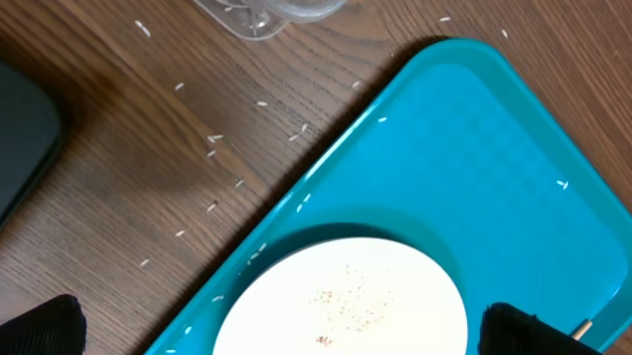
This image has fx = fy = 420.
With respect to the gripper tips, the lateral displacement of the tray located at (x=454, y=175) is 122mm to the right.
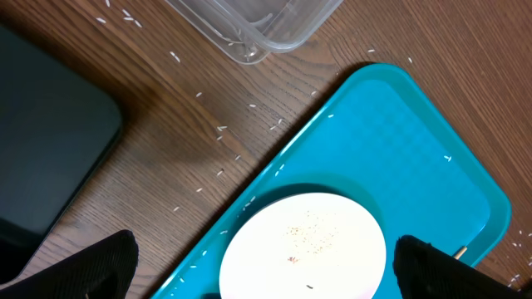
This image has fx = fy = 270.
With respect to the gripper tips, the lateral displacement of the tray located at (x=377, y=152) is 122mm to the right.
